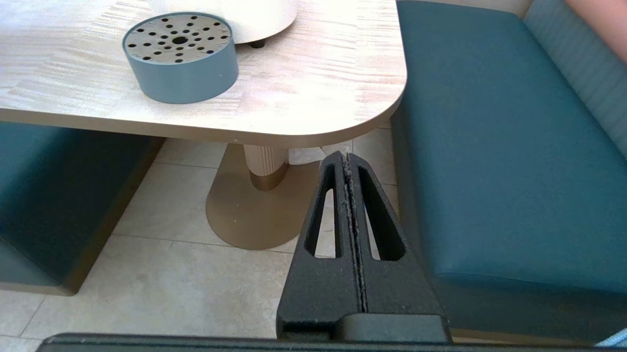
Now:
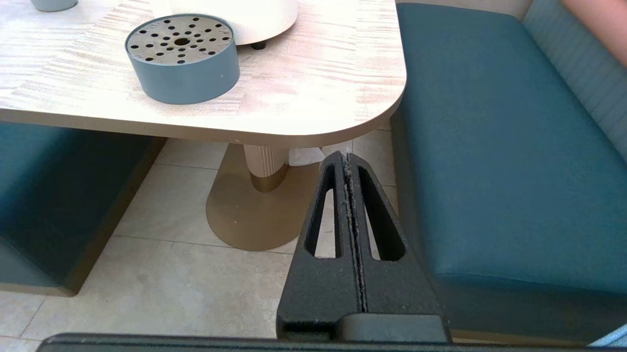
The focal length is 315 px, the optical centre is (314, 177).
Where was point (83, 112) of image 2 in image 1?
[80, 111]
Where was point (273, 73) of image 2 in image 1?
[272, 72]
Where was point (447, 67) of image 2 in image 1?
[448, 65]
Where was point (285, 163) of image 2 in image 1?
[285, 162]
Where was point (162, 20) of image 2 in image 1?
[160, 19]
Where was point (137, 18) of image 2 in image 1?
[135, 16]
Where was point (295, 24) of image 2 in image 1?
[294, 22]
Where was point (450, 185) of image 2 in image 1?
[451, 184]
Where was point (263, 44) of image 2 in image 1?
[262, 42]
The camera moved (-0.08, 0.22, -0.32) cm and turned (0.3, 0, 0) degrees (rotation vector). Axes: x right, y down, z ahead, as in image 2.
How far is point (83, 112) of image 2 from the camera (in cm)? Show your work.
Same point in image 1: (80, 111)
Lens distortion: small
With the camera's turn undone = (80, 111) rotated by (-0.3, 0, 0) degrees = (80, 113)
Parallax in x = 80 - 83 = -3 px, too small to triangulate
Estimated depth ≈ 35.0 cm
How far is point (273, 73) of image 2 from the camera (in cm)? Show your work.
Same point in image 1: (272, 72)
Lens distortion: small
With the camera's turn undone = (272, 72) rotated by (-0.3, 0, 0) degrees = (272, 74)
Parallax in x = 272 - 273 = -1 px, too small to triangulate
Estimated depth ≈ 40.8 cm
